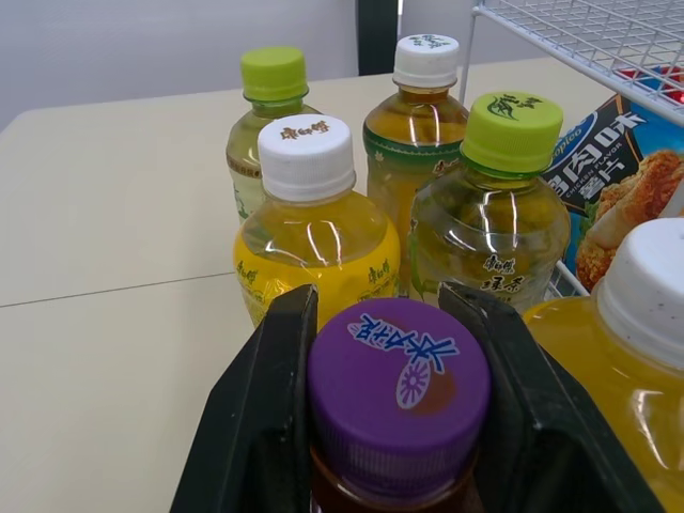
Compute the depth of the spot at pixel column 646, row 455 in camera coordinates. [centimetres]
8.3 cm
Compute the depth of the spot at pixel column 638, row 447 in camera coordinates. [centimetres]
8.3 cm
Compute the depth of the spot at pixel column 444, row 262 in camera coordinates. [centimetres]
15.7 cm
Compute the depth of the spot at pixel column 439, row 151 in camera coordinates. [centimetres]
20.2 cm
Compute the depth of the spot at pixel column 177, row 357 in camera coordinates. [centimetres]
25.7 cm
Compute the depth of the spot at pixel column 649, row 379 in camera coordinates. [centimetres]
8.3 cm
